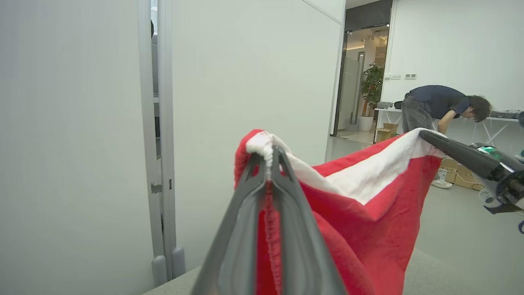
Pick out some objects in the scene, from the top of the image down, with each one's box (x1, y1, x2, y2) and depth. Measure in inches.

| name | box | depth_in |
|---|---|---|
| white sliding door | [172, 0, 344, 270] | 29.1 |
| green potted plant | [358, 63, 384, 131] | 160.5 |
| cardboard box | [375, 123, 398, 143] | 131.9 |
| white table | [143, 249, 478, 295] | 18.8 |

